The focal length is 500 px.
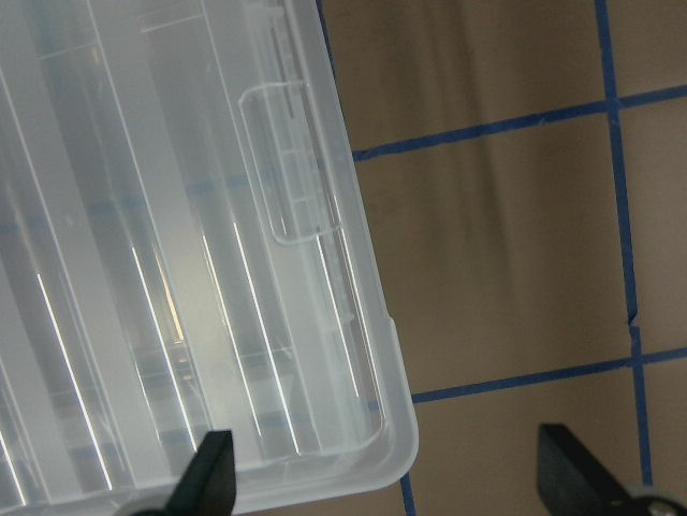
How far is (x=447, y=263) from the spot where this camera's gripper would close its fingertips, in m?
0.32

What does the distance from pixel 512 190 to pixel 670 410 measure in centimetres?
26.9

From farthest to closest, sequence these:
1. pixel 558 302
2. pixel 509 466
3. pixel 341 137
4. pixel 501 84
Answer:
pixel 509 466 → pixel 558 302 → pixel 501 84 → pixel 341 137

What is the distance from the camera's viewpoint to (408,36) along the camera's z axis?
42.8cm

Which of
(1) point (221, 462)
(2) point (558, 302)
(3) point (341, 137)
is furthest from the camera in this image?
(2) point (558, 302)

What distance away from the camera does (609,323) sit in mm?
470

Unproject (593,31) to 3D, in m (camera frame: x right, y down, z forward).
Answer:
(0.211, -0.193, 0.423)

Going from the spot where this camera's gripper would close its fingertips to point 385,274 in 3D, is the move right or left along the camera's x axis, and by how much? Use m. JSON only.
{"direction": "right", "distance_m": 0.026}

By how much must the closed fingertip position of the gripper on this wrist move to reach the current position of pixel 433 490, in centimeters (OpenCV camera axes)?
(7.7, 17.9, 34.8)

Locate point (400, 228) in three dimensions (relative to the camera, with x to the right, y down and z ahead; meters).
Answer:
(0.051, -0.027, 0.459)

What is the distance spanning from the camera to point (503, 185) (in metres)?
0.45

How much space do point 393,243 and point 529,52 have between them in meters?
0.20

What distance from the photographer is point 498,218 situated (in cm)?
45.5

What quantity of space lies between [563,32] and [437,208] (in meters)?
0.18

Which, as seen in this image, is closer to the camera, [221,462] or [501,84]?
[221,462]

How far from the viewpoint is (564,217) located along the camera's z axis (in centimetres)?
45.3

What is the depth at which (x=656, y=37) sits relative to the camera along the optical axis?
0.42 meters

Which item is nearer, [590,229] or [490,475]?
[590,229]

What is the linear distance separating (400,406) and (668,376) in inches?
12.62

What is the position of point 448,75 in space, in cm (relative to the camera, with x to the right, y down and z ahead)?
(8.9, -15.8, 43.3)

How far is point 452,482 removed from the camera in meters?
0.51

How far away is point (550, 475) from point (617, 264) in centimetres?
38.1

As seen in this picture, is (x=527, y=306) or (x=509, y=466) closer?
(x=527, y=306)

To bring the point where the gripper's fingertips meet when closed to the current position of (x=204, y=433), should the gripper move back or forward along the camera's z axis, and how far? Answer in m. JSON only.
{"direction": "forward", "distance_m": 0.236}

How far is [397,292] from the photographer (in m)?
0.47

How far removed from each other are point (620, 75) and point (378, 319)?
1.051ft

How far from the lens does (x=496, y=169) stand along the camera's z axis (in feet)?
1.47
